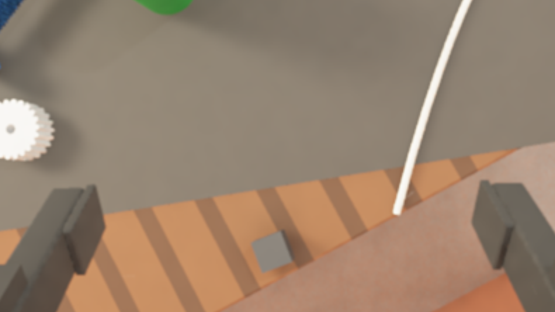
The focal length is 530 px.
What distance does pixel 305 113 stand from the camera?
39.8cm

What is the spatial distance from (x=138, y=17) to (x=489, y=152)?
0.284 meters

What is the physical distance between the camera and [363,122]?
0.392 meters

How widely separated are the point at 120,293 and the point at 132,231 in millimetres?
48

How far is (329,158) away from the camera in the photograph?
0.393m

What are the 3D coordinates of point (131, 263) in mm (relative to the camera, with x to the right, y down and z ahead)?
(-111, 82, 409)

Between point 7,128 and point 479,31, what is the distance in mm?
359

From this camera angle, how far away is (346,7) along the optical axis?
399 mm

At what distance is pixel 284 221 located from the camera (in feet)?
1.297

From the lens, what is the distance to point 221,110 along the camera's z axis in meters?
0.406

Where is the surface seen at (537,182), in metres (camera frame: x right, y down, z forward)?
(0.540, 0.054, 1.087)

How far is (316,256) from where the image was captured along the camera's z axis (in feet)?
1.281

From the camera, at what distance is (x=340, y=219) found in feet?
1.279
